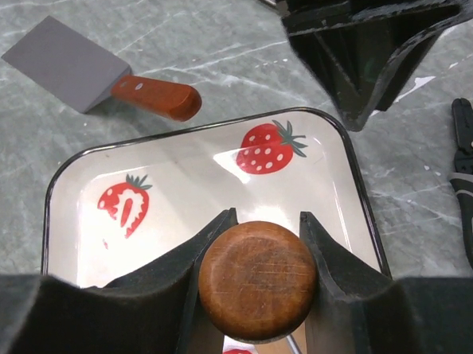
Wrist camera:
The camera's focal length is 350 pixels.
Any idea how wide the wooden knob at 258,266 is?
I'd say 0.030m.

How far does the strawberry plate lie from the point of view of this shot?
Looks like 0.307m.

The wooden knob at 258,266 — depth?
Its depth is about 0.088m.

